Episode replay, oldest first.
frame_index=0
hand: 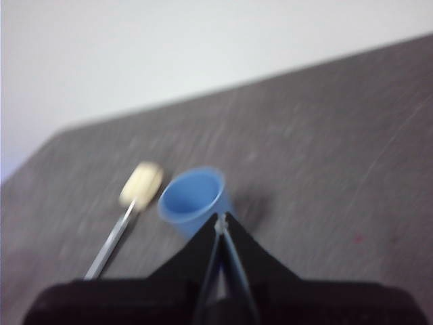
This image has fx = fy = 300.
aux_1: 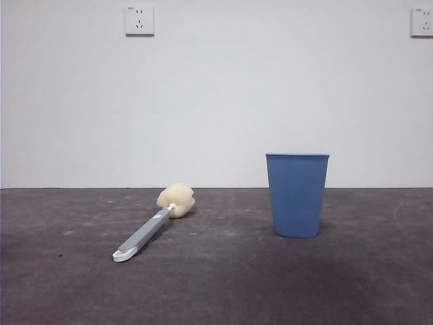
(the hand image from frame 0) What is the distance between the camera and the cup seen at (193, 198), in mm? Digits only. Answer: 400
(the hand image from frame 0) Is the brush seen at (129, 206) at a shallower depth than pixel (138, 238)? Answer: No
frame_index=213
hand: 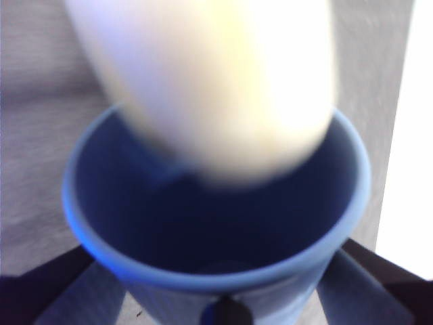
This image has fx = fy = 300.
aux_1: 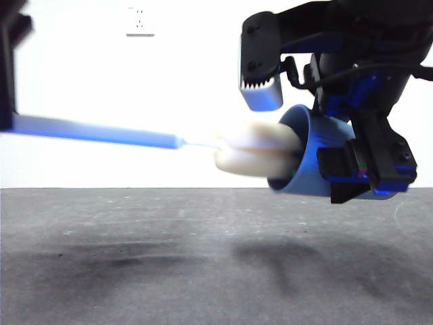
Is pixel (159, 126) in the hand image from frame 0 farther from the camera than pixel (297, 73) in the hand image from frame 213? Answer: Yes
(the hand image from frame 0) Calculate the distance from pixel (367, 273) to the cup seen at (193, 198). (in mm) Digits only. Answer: 218
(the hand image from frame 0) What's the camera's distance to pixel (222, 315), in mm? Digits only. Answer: 62
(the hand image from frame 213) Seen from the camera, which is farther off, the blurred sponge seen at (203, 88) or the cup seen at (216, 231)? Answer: cup
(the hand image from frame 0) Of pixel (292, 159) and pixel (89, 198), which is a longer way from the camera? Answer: pixel (89, 198)
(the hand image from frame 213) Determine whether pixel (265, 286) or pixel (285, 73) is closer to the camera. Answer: pixel (265, 286)
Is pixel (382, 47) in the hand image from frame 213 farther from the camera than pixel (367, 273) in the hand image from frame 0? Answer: Yes
